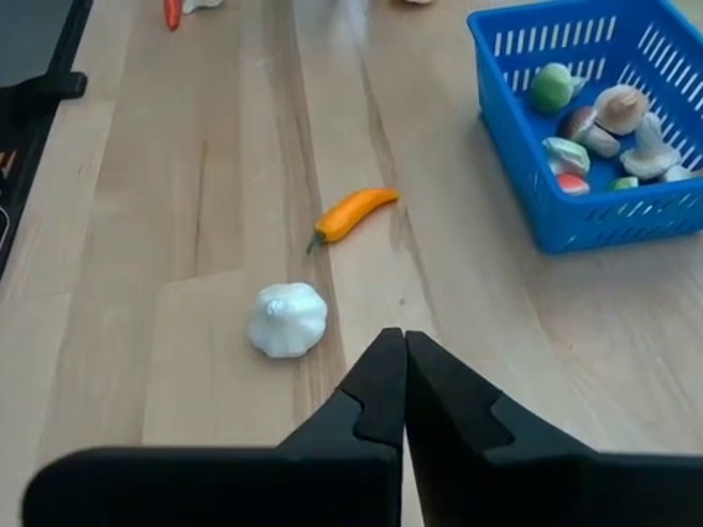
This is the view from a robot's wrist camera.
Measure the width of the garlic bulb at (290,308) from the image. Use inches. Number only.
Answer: 1.3
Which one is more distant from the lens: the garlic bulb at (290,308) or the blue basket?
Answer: blue basket
